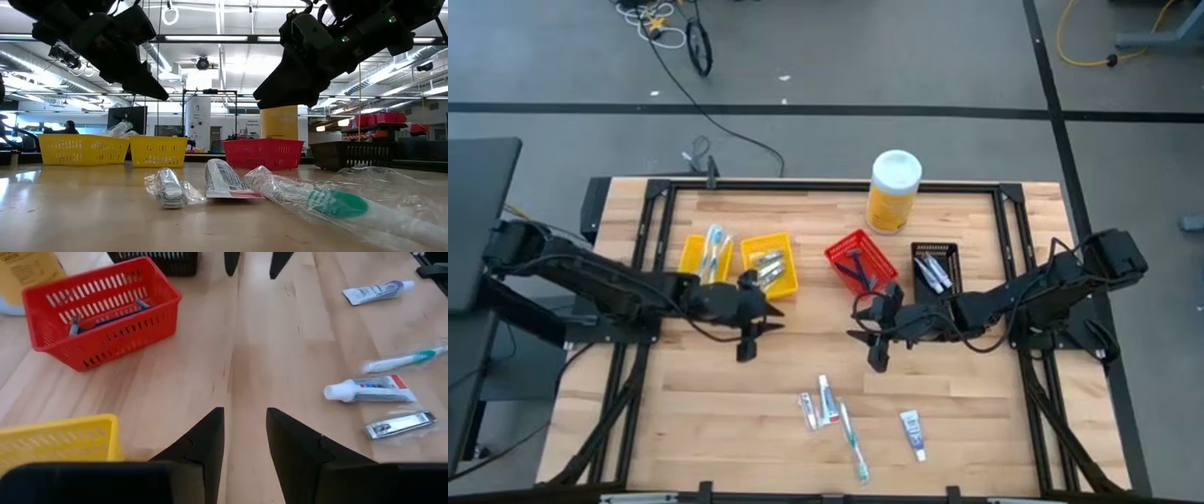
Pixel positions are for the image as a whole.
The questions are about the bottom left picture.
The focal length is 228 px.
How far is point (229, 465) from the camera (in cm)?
20.5
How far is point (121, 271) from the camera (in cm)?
29.9
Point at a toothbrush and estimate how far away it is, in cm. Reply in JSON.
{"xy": [406, 359], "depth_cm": 26.8}
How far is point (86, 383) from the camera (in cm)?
25.4
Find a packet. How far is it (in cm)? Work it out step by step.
Position in the image: (401, 424)
Edges: (398, 406), (410, 441)
Apparent size = sqrt((410 - 398)**2 + (441 - 406)**2) = 37 px
Real size ~ 3.7 cm
Distance = focal length * real size / apparent size = 228 * 3.7 / 37 = 22.8 cm
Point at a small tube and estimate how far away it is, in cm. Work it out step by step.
Position in the image: (378, 292)
Edges: (346, 298), (413, 286)
Apparent size = sqrt((413 - 346)**2 + (298 - 286)**2) = 68 px
Real size ~ 10.5 cm
Distance = focal length * real size / apparent size = 228 * 10.5 / 68 = 35.2 cm
